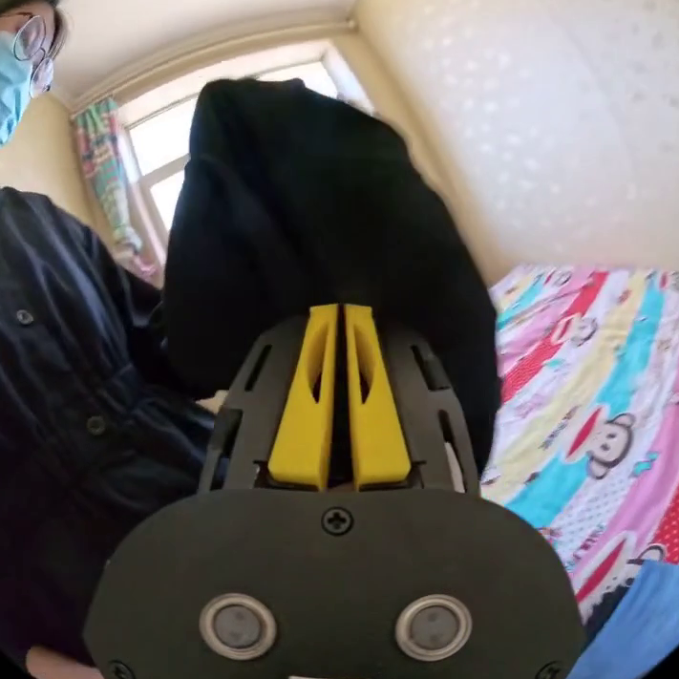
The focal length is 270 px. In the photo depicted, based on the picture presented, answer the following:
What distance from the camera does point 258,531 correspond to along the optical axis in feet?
0.15

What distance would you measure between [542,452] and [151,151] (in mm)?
2706

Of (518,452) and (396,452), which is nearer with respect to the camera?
(396,452)

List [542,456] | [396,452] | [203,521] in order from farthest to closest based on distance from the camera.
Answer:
[542,456], [396,452], [203,521]

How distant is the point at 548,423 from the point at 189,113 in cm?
272.8

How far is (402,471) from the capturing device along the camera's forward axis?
2.47 inches

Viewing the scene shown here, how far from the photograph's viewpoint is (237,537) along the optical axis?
0.144ft

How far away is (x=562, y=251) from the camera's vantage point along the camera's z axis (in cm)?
115.4

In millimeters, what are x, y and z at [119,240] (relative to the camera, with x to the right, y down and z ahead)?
(-1308, -559, 1187)

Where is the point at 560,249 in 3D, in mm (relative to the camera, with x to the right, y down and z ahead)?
(1265, -479, 1160)

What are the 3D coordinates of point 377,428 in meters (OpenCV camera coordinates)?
(0.011, 0.025, 0.072)

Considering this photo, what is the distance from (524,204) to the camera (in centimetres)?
123.2

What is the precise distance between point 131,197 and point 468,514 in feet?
6.79

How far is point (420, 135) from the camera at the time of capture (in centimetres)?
161.1

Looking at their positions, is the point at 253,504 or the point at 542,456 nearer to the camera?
the point at 253,504

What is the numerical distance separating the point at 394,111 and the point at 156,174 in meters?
1.86

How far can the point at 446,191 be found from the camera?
176.3cm

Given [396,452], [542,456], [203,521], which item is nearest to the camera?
[203,521]

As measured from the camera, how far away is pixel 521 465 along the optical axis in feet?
1.69

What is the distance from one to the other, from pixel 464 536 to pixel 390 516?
1.7 centimetres

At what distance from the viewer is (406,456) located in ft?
0.21

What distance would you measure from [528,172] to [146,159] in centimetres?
259.7
